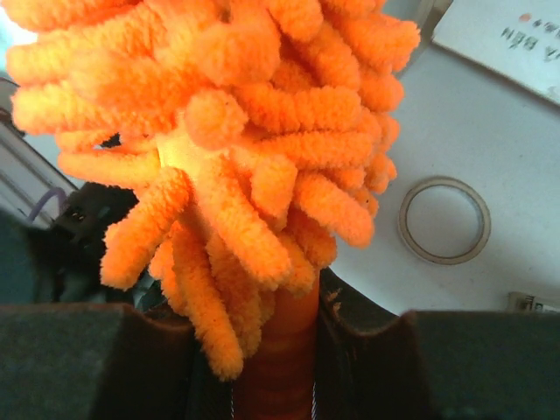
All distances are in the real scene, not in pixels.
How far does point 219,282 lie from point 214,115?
0.037m

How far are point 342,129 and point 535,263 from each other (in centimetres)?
37.6

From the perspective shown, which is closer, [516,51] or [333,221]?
[333,221]

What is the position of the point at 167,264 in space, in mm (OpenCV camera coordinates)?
(-29, 13, 89)

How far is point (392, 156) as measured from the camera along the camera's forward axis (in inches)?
15.16

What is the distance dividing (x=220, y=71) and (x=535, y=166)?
16.67 inches

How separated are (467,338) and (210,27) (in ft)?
0.212

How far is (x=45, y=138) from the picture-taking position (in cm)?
42.0

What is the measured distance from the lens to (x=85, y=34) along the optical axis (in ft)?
0.220

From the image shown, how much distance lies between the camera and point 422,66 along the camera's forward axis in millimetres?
405

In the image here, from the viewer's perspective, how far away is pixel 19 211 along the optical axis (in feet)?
1.299

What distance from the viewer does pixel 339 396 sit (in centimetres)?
6.9

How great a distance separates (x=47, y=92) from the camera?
0.227 feet

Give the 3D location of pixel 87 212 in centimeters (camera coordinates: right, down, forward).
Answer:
(-9.1, -0.1, 16.4)

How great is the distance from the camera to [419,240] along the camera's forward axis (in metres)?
0.364

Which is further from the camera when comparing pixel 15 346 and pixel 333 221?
pixel 333 221
